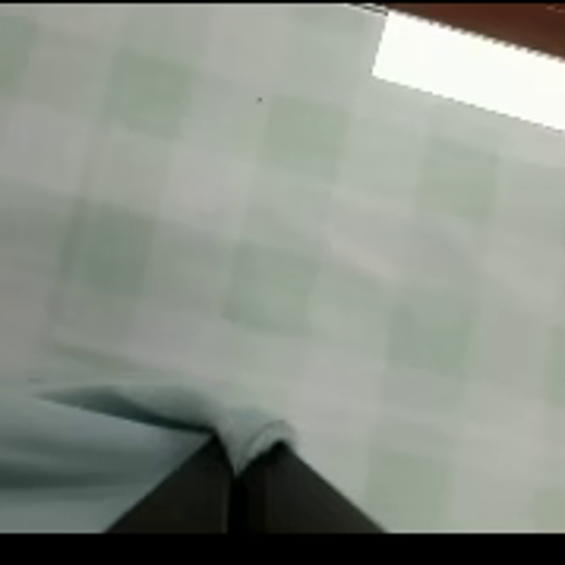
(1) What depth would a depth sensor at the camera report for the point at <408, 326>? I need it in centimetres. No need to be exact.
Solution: 36
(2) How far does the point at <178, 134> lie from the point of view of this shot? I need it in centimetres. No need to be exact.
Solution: 36
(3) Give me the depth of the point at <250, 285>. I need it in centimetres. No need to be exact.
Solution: 35
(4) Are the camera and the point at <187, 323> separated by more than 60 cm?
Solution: No.
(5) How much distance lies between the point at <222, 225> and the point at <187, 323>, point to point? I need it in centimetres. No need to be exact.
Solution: 5
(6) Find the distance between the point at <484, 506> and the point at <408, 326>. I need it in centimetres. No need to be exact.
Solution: 9
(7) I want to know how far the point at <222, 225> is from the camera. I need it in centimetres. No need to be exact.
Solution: 36
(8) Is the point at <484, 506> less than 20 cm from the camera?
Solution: No.
